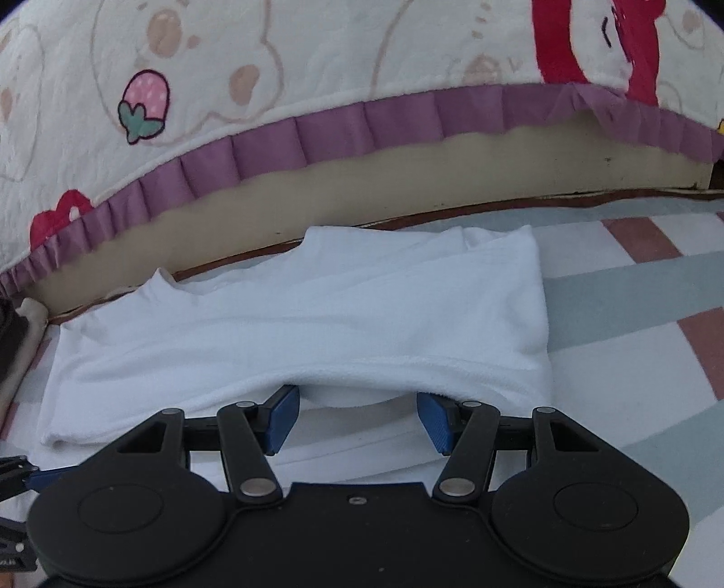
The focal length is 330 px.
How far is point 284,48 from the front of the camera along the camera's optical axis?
0.205m

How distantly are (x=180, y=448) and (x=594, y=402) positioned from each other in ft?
0.639

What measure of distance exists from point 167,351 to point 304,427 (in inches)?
5.36

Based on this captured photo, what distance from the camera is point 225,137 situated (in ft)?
0.850

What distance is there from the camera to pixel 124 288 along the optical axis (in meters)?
0.387

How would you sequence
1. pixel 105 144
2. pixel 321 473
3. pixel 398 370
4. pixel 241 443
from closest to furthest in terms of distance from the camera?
pixel 241 443, pixel 398 370, pixel 321 473, pixel 105 144

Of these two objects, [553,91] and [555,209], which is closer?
[553,91]

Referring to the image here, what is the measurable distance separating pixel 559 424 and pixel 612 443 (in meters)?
0.100

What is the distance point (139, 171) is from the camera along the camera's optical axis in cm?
27.6

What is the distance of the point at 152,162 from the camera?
27.0 cm

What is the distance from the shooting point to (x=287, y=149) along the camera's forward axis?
10.54 inches

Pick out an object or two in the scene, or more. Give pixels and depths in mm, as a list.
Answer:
- striped bedsheet (634, 289): 190 mm
- purple ruffle (281, 144): 265 mm
- white T-shirt (316, 311): 229 mm
- cartoon-print cover (316, 59): 213 mm

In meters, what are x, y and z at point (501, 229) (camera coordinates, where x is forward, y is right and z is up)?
(0.272, 0.129, 0.072)

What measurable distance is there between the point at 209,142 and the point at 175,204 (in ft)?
0.265

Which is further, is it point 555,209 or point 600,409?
point 555,209

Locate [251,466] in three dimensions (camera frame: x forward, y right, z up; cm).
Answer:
(6.5, -2.3, -3.4)

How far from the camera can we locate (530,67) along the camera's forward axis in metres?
0.189

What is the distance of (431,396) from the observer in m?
0.120
